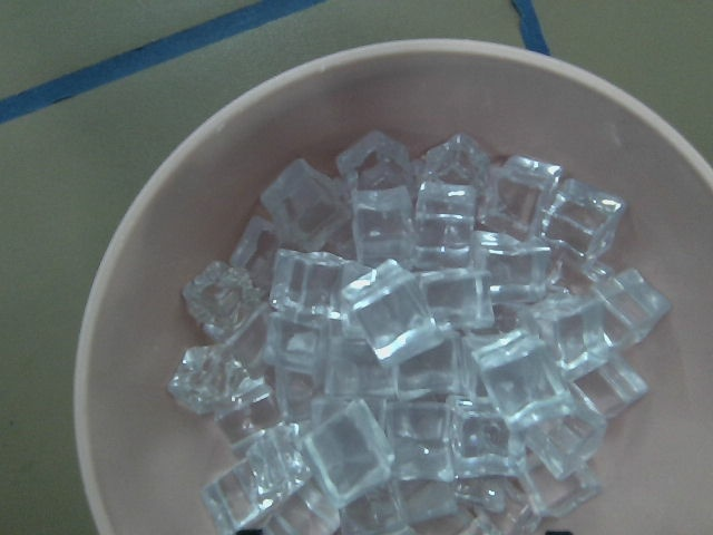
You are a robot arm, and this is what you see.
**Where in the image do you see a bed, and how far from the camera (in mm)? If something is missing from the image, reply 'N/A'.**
N/A

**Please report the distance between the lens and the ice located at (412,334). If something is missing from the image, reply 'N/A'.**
151 mm

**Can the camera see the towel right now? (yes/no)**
no

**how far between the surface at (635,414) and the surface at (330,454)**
117 mm

